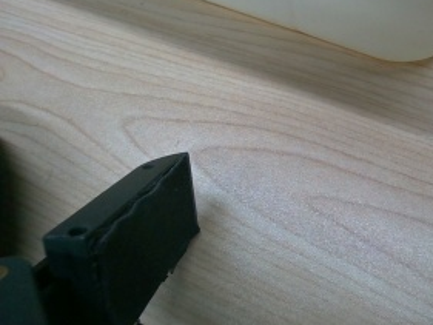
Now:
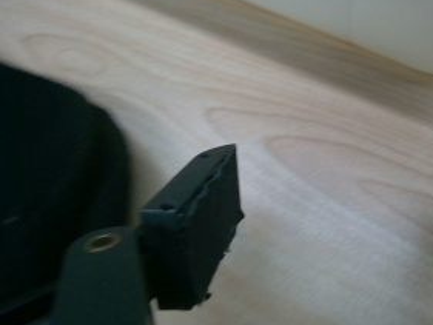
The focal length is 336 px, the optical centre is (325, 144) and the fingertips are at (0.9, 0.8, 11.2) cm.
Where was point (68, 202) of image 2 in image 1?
out of view
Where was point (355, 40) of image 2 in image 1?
[303, 29]
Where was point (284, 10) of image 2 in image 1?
out of view
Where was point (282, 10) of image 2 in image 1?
out of view
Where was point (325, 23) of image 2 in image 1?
[266, 9]
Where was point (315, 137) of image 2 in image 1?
[253, 147]
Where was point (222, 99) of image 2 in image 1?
[144, 106]
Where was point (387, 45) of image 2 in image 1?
[339, 30]
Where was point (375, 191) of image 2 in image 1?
[328, 210]
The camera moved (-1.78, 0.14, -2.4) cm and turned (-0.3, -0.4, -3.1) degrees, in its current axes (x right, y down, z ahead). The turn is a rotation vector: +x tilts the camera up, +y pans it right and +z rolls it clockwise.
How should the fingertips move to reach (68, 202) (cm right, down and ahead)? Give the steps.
Match in image 1: out of view, so can't triangulate
Depth by eye: about 10.5 cm
Right of the camera = (x - centre x) * depth / focal length = (68 - 325) * 10.5 / 336 = -8.0 cm
Down from the camera = (y - centre y) * depth / focal length = (202 - 144) * 10.5 / 336 = 1.8 cm
Offset = (right, down, depth) - fingertips = (-8.0, 1.8, 10.5) - (0.9, 0.8, 11.2) = (-8.9, 1.0, -0.7) cm
Between the fingers? no
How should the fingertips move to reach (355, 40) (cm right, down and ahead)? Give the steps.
Match in image 1: (303, 29)
Lens distortion: small
With the camera's turn undone = (303, 29) rotated by (0.3, 0.4, 3.1) degrees = (312, 26)
Shift in x = 312 - 355 = -43 px
Pixels from centre = 312 - 325 = -13 px
Depth = (focal length * move right - pixels from centre * move ahead) / shift = (336 * (-1.78) - (-13) * (-2.4)) / (-43) = (-598.08 - 31.2) / (-43) = -629.28 / (-43) = 14.6 cm
Right of the camera = (x - centre x) * depth / focal length = (355 - 325) * 14.6 / 336 = 1.3 cm
Down from the camera = (y - centre y) * depth / focal length = (40 - 144) * 14.6 / 336 = -4.5 cm
Offset = (right, down, depth) - fingertips = (1.3, -4.5, 14.6) - (0.9, 0.8, 11.2) = (0.4, -5.3, 3.4) cm
Between the fingers? no
